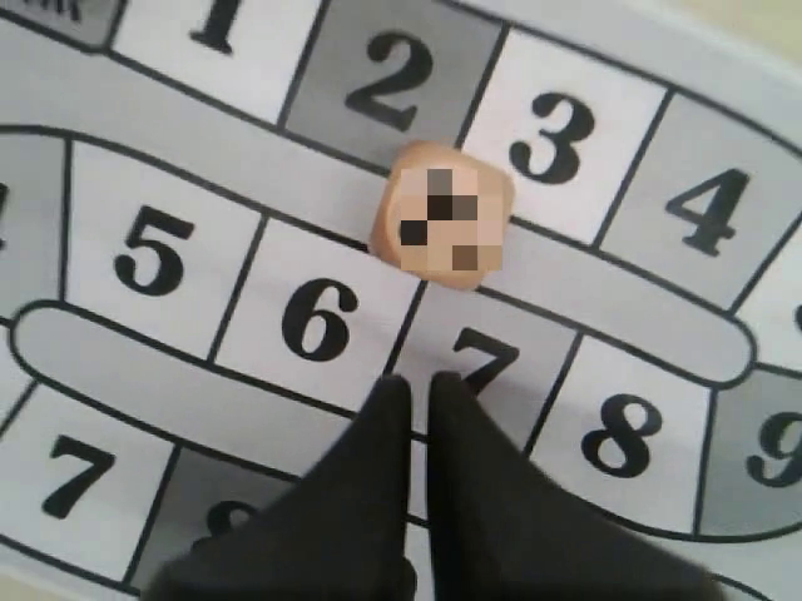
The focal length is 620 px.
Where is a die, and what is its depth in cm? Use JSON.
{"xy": [444, 212], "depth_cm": 13.9}
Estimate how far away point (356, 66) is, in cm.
16.4
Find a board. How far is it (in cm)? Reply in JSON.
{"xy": [202, 316], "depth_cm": 17.1}
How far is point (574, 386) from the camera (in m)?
0.17
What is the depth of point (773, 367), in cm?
17.3
